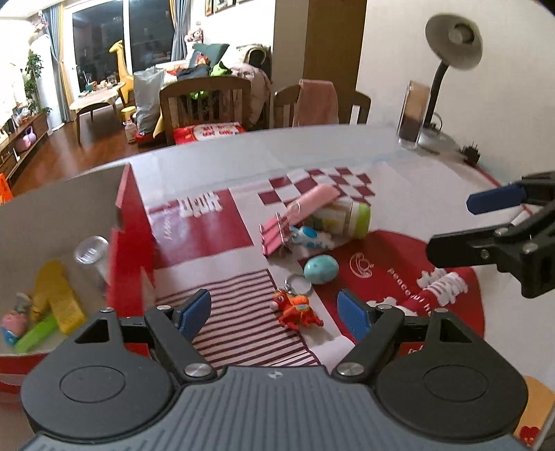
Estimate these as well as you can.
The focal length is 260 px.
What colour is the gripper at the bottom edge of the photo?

Black

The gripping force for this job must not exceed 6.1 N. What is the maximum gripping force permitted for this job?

The maximum permitted gripping force is 6.1 N.

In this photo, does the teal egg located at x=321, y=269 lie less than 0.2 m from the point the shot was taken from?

No

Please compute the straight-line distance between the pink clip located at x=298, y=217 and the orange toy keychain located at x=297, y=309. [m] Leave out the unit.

0.115

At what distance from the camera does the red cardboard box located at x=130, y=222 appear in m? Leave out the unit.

0.216

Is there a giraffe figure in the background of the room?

Yes, there is.

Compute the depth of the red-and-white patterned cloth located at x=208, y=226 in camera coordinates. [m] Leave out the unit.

0.338

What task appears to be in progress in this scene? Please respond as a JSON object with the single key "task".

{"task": "sorting small items between the tabletop and an open box"}

